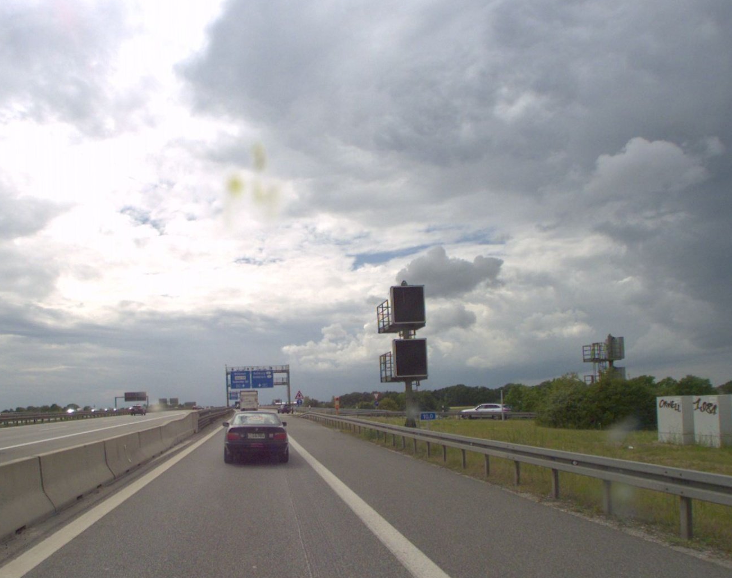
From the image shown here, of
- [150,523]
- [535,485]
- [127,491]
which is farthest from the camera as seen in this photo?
[535,485]

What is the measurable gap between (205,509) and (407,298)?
59.3ft

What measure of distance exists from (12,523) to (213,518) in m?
2.51

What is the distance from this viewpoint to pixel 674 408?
23295mm

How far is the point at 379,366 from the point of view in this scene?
2575 cm

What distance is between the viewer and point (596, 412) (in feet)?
115

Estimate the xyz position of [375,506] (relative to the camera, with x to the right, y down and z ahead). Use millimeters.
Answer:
(138, 3064, 7660)

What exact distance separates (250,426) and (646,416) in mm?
30175

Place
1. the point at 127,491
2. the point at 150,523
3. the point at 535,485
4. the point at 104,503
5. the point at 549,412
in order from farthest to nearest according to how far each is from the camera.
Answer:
the point at 549,412 > the point at 535,485 > the point at 127,491 > the point at 104,503 > the point at 150,523

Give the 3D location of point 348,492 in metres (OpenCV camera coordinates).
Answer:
(-0.29, 3.32, 8.80)

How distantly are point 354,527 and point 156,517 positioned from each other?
2651 millimetres

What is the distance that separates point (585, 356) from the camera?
4640cm

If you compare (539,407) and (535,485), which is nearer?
(535,485)

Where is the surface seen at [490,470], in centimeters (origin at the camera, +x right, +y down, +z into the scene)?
(262, 387, 1211)

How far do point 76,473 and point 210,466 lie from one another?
456 cm

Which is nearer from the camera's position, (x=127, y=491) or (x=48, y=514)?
(x=48, y=514)

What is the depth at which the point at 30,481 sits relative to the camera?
20.4 ft

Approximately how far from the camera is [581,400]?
3617 cm

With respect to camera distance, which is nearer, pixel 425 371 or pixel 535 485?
pixel 535 485

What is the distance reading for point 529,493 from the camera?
31.6ft

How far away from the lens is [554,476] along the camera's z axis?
36.3 feet

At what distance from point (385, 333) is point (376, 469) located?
1427 cm

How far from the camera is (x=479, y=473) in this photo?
11967 millimetres
